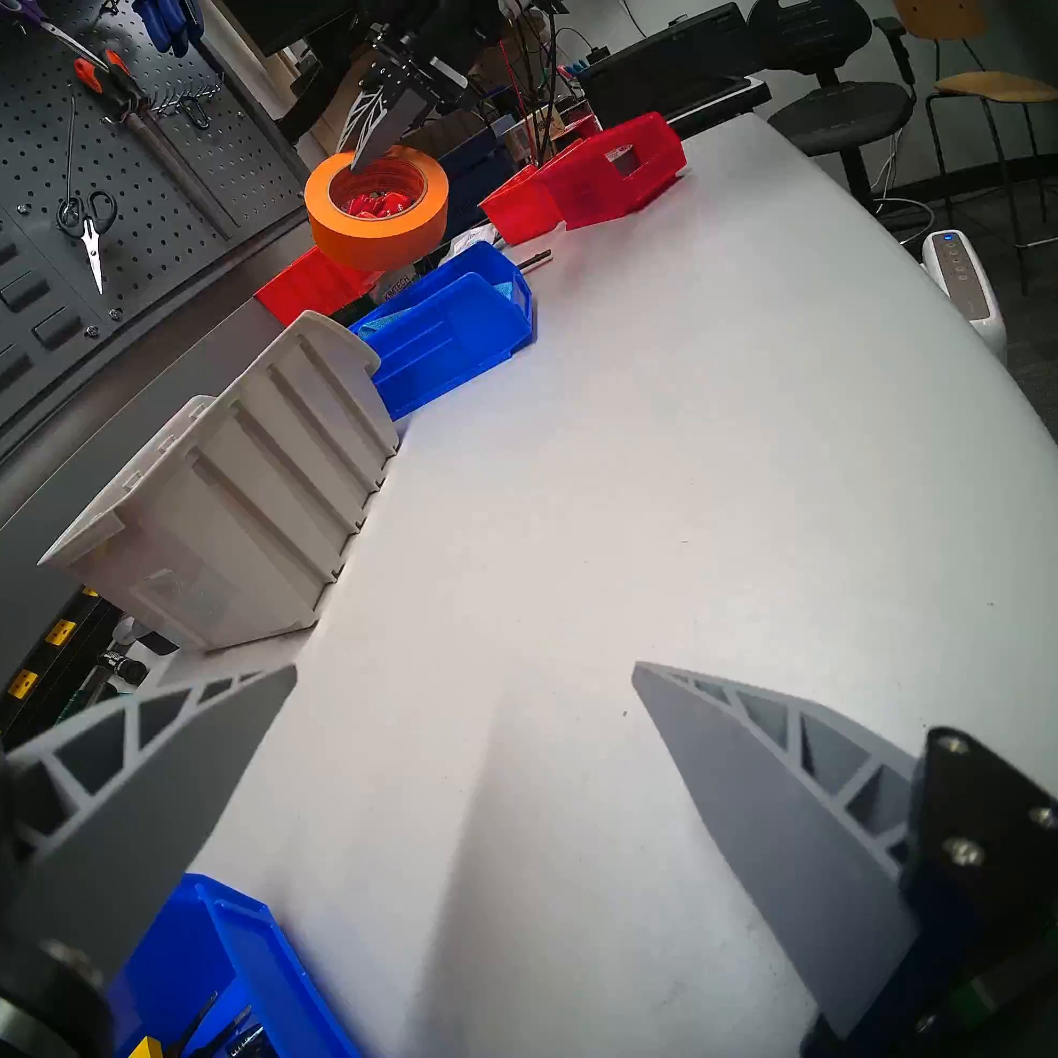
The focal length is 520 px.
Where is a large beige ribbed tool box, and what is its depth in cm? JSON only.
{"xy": [218, 534], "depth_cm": 26.2}
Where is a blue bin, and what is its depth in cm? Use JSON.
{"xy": [175, 982], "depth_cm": 14.7}
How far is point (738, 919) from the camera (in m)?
0.10
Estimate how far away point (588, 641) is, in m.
0.19
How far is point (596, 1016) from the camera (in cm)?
10.5
